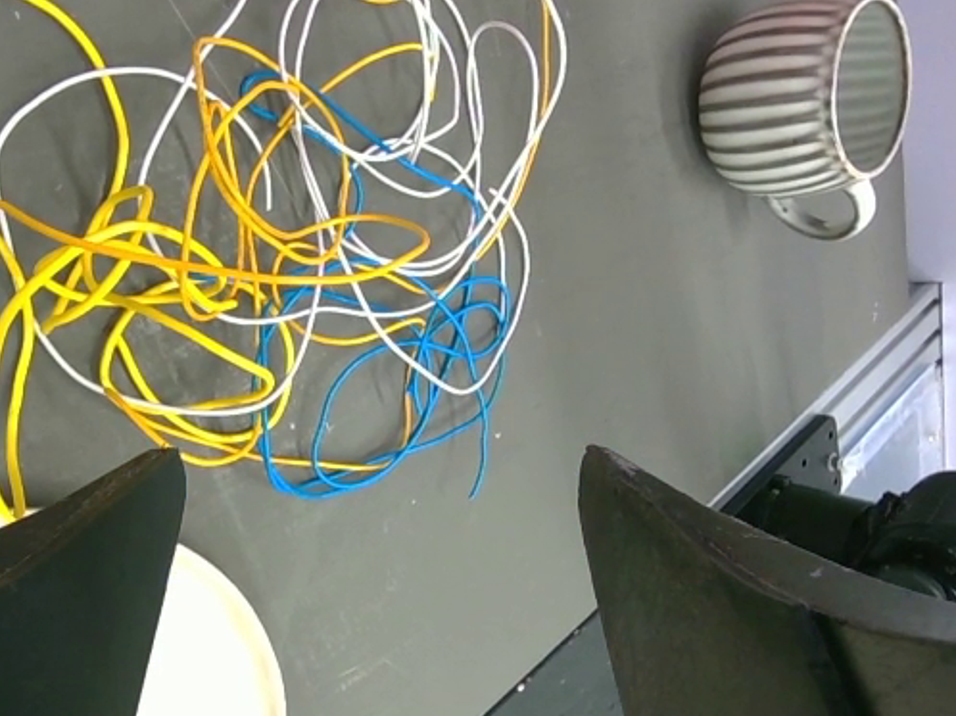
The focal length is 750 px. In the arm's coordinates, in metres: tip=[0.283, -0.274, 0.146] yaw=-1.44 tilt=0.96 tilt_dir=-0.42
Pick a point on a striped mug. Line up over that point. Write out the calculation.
Striped mug: pixel (807, 81)
Where the gripper would land: (160, 398)
Offset right in the picture ≈ 0.292 m
Offset up in the picture ≈ 0.131 m
Picture right, in the arm's axes = (cos(yaw), sin(yaw)) = (cos(-1.44), sin(-1.44)) = (0.130, -0.991)
Picture up, in the arm's axes = (-sin(yaw), cos(yaw)) = (0.991, 0.130)
Move = offset right × picture right + offset up × picture up = 0.292 × (0.130, -0.991) + 0.131 × (0.991, 0.130) = (0.168, -0.272) m
New position = tip + move = (0.283, -0.274) + (0.168, -0.272) = (0.451, -0.546) m
Distance to move = √(0.168² + (-0.272)²) = 0.320 m
Already lined up (within 0.02 m)? 0.320 ≥ 0.02, so no
